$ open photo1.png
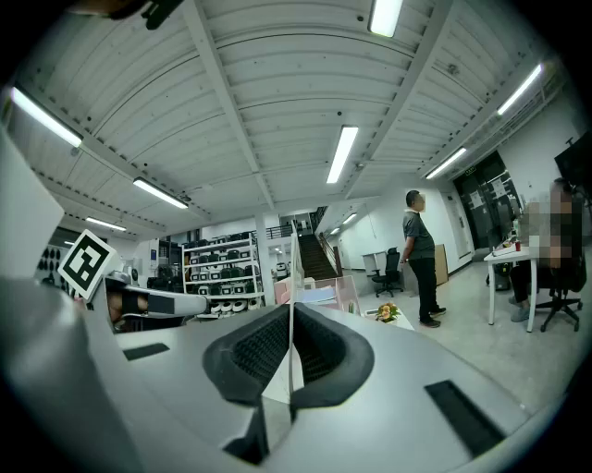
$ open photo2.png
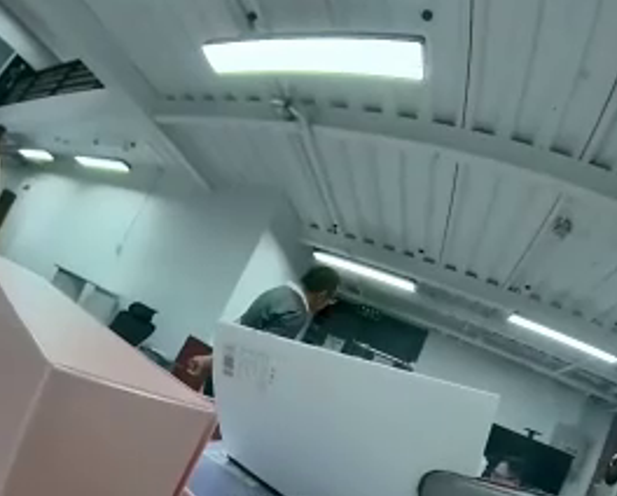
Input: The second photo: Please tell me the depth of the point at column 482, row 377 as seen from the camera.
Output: Close to 4.14 m.
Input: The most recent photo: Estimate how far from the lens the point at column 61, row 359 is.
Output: Its depth is about 0.07 m.
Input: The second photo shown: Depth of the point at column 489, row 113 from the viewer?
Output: Looks like 1.99 m.
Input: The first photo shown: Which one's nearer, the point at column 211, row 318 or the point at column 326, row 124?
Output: The point at column 326, row 124 is nearer the lens.
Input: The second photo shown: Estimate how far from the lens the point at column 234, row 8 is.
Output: Approximately 2.01 m.
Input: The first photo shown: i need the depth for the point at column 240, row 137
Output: Roughly 1.47 m.
